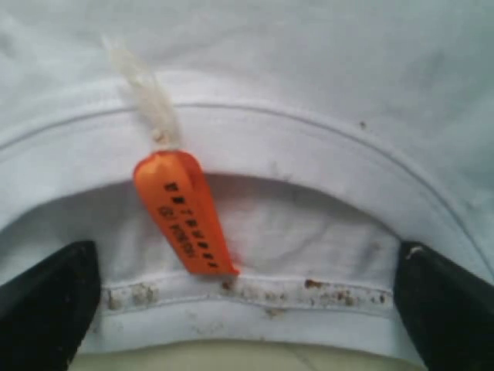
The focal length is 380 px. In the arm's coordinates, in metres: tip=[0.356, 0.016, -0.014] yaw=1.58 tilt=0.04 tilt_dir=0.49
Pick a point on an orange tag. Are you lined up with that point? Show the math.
Orange tag: pixel (193, 224)
Spot straight below the gripper: (250, 269)
Offset right in the picture ~ -0.015 m
Offset up in the picture ~ 0.025 m
Picture right, in the arm's axes = (cos(yaw), sin(yaw)) = (cos(1.58), sin(1.58)) = (-0.009, 1.000)
Picture up, in the arm's axes = (-sin(yaw), cos(yaw)) = (-1.000, -0.009)
Move = offset right * picture right + offset up * picture up = -0.015 * (-0.009, 1.000) + 0.025 * (-1.000, -0.009) = (-0.025, -0.015) m
New position = tip + move = (0.356, 0.016) + (-0.025, -0.015) = (0.331, 0.001) m
Distance to move = sqrt((-0.025)**2 + (-0.015)**2) = 0.029 m
Lined up (within 0.02 m)? 0.029 >= 0.02, so no
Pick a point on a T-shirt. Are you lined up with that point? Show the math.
T-shirt: pixel (335, 116)
Spot straight below the gripper: (250, 269)
Offset right in the picture ~ 0.021 m
Offset up in the picture ~ 0.050 m
Picture right, in the arm's axes = (cos(yaw), sin(yaw)) = (cos(1.58), sin(1.58)) = (-0.009, 1.000)
Picture up, in the arm's axes = (-sin(yaw), cos(yaw)) = (-1.000, -0.009)
Move = offset right * picture right + offset up * picture up = 0.021 * (-0.009, 1.000) + 0.050 * (-1.000, -0.009) = (-0.050, 0.021) m
New position = tip + move = (0.356, 0.016) + (-0.050, 0.021) = (0.306, 0.037) m
Distance to move = sqrt((-0.050)**2 + 0.021**2) = 0.054 m
Lined up (within 0.02 m)? 0.054 >= 0.02, so no
